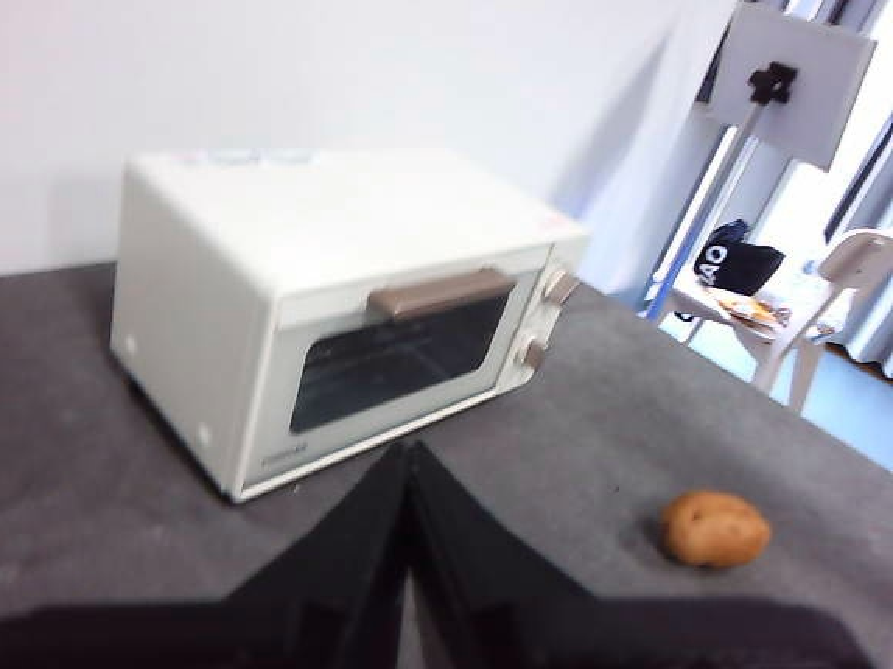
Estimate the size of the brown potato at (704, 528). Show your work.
Real span ≈ 9.0 cm
Endpoints: (663, 528), (770, 528)
Apparent span = 770 − 663 = 107 px
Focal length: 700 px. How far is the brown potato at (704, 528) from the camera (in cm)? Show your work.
Depth = focal length × real span / apparent span = 700 × 9.0 / 107 = 58.9 cm
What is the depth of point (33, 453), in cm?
53.9
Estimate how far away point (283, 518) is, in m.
0.55
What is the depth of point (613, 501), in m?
0.66
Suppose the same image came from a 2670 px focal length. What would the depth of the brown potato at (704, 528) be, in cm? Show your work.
Depth = focal length × real span / apparent span = 2670 × 9.0 / 107 = 224.6 cm
